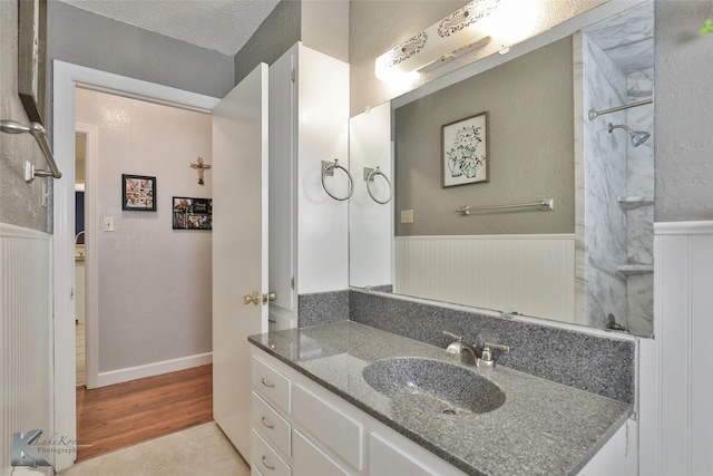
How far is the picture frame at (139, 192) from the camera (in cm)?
292.0
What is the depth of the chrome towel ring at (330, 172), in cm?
172.5
